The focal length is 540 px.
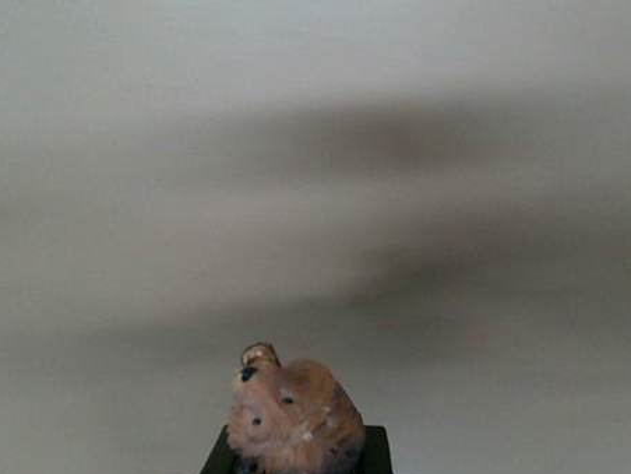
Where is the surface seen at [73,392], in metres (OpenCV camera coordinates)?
(-0.133, 0.085, 0.298)

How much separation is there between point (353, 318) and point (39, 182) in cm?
16.3

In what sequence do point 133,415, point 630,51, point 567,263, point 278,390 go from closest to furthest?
point 278,390
point 630,51
point 567,263
point 133,415

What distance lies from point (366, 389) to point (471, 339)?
0.061 m

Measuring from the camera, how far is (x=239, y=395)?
0.435 feet

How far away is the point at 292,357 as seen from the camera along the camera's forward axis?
0.280 meters

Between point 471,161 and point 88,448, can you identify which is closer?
point 471,161

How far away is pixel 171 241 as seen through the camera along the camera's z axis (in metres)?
0.263

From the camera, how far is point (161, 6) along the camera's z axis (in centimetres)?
22.8

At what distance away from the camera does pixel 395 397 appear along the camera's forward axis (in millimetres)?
283

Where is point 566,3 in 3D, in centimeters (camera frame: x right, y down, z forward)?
(10.1, -9.4, 21.4)

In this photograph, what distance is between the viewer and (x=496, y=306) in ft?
0.856

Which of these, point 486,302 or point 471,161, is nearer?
point 471,161

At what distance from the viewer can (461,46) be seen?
0.733 feet

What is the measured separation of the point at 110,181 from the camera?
0.256m

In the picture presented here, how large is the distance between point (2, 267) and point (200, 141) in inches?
4.89

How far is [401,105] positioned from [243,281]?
0.112 metres

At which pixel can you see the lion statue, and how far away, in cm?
(292, 435), 12.6 cm
